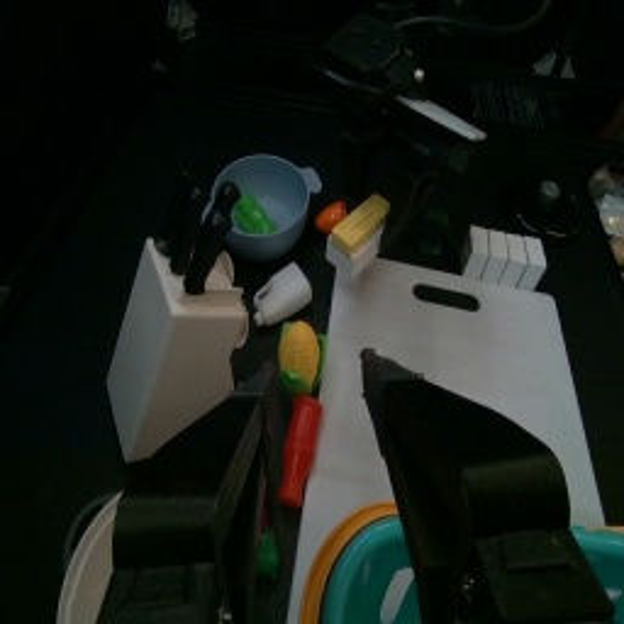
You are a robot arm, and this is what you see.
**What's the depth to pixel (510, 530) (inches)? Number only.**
2.8

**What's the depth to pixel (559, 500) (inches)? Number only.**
2.8

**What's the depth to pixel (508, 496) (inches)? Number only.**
2.8

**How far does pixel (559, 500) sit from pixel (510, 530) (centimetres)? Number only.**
1.0

